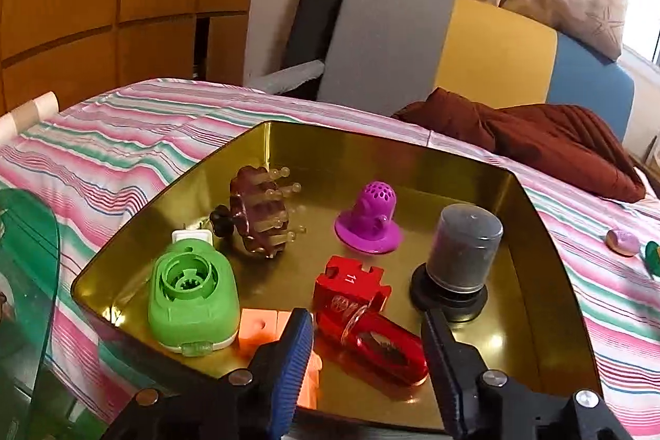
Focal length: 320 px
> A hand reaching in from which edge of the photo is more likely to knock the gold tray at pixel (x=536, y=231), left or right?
right
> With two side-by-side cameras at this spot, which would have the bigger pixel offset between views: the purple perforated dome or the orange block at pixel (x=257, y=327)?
the orange block
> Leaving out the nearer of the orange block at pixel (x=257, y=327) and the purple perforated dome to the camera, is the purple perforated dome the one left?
yes
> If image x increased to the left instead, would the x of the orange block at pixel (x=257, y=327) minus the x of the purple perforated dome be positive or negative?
positive
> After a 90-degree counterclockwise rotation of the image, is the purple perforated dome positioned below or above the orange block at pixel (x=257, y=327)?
above
